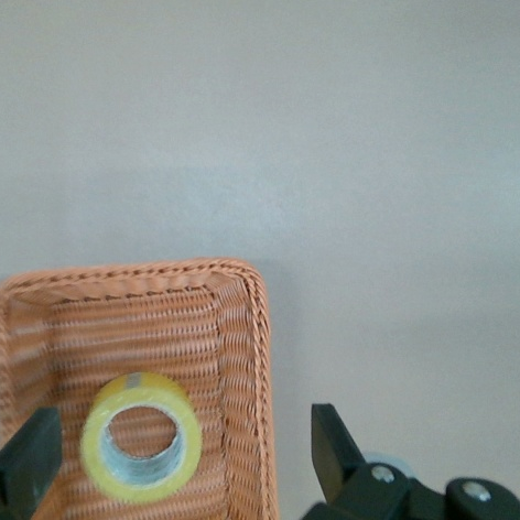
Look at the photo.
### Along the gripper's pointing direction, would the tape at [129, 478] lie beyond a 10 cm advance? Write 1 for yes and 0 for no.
1

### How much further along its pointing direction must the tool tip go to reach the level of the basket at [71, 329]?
Approximately 26.0 cm.

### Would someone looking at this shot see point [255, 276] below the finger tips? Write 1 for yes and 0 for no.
0.

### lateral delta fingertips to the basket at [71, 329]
Left: 13.0 cm.

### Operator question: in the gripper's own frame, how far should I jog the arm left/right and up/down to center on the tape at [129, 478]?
Left: 6.8 cm and down: 17.8 cm.

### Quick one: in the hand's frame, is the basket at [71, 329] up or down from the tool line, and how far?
Down: 4.3 cm.

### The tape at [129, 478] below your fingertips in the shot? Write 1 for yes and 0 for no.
1.

